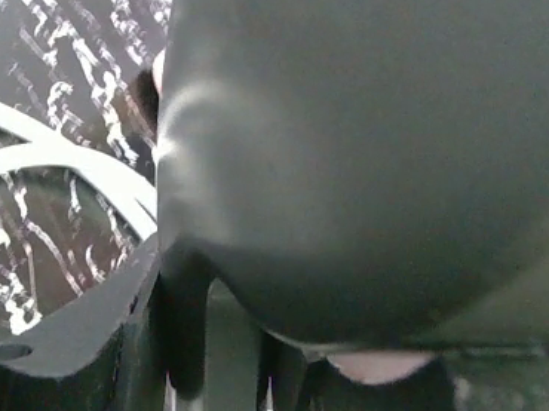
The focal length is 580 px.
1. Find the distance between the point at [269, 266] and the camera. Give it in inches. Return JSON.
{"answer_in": 3.0}
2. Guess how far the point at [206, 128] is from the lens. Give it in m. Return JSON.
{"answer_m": 0.083}
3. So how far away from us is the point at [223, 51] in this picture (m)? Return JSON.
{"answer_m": 0.077}
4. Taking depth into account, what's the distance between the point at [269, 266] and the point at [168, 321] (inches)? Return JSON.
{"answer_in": 1.5}
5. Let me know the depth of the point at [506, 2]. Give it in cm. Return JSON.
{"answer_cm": 5.0}
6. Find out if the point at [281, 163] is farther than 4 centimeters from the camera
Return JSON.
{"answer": true}
